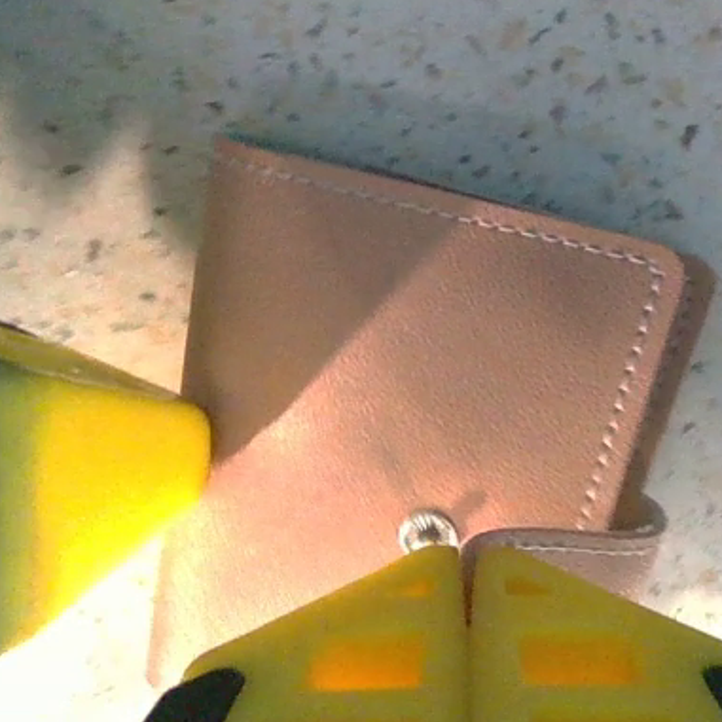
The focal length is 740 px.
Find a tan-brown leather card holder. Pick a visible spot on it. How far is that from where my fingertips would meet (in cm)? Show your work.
Where the fingertips would meet: at (470, 588), depth ≈ 9.3 cm
Tan-brown leather card holder: at (408, 347), depth ≈ 11.0 cm
Forward = object depth − fingertip depth = 11.0 − 9.3 = 1.7 cm
Right of the fingertips ≈ -0.9 cm
Down from the fingertips ≈ -2.9 cm
Straight-line distance = √(forward² + right² + down²) = √(1.7² + (-0.9)² + (-2.9)²) = 3.5 cm
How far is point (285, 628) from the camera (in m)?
0.070
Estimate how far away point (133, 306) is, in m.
0.135
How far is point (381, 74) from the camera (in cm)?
11.8
